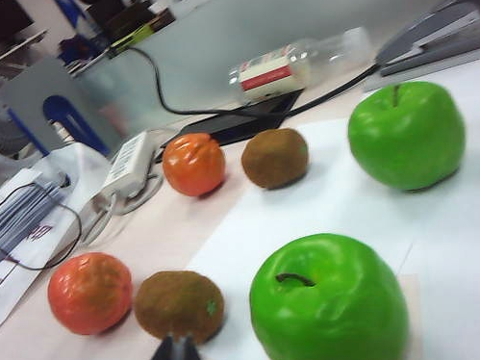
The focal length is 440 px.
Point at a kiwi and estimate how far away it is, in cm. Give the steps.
Pixel: (179, 303)
Opposite edges: (135, 299), (222, 311)
Apparent size = √((222 - 135)² + (311 - 299)²) = 88 px
Real size ≈ 6.8 cm
Depth = focal length · real size / apparent size = 440 · 6.8 / 88 = 34.0 cm
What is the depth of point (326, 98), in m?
0.549
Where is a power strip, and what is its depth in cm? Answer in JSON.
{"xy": [126, 180], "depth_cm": 64.0}
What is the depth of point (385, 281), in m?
0.217
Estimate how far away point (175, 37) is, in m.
0.724
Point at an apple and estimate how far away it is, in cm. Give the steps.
Pixel: (406, 130)
Opposite edges: (397, 85), (417, 189)
Apparent size = √((417 - 397)² + (189 - 85)²) = 106 px
Real size ≈ 7.8 cm
Depth = focal length · real size / apparent size = 440 · 7.8 / 106 = 32.4 cm
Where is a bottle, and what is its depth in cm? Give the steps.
Pixel: (301, 64)
Opposite edges: (231, 86), (369, 42)
Apparent size = √((369 - 231)² + (86 - 42)²) = 145 px
Real size ≈ 20.4 cm
Depth = focal length · real size / apparent size = 440 · 20.4 / 145 = 61.9 cm
